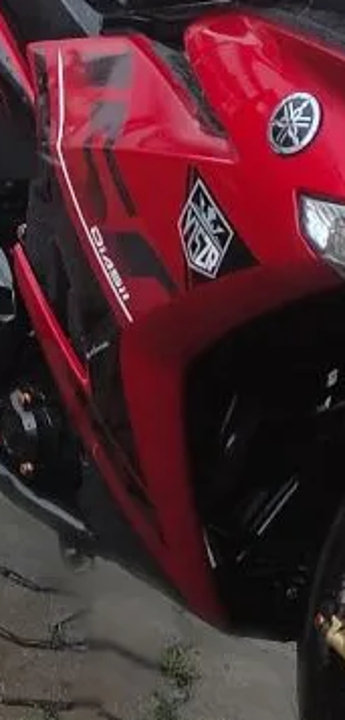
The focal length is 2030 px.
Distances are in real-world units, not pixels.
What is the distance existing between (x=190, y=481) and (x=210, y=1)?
527mm

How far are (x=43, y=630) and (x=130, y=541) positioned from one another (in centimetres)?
73

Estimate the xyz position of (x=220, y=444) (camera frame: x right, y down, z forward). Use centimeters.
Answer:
(5, 9, 225)

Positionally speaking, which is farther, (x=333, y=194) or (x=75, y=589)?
(x=75, y=589)

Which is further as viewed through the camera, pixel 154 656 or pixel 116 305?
pixel 154 656

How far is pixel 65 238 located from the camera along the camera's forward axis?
2323 mm

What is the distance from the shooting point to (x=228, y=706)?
3.02 meters

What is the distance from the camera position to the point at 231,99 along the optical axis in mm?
1947

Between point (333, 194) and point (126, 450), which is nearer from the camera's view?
point (333, 194)

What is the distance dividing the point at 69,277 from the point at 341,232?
0.62 metres

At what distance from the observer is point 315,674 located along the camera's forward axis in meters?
2.28

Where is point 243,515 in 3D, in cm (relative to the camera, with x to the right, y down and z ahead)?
(8, 18, 231)

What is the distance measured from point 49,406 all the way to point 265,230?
72cm

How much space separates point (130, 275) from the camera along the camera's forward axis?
7.15 feet

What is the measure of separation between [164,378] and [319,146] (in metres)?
0.46

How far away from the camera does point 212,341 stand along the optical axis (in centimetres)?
213

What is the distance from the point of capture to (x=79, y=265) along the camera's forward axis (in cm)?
230

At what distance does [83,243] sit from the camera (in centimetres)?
226

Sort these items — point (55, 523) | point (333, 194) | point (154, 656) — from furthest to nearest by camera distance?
point (154, 656) → point (55, 523) → point (333, 194)

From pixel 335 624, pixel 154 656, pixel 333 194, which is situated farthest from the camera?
pixel 154 656

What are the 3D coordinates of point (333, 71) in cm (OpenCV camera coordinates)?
(15, -26, 183)

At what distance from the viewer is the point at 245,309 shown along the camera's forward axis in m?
2.02

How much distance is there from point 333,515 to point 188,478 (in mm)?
166
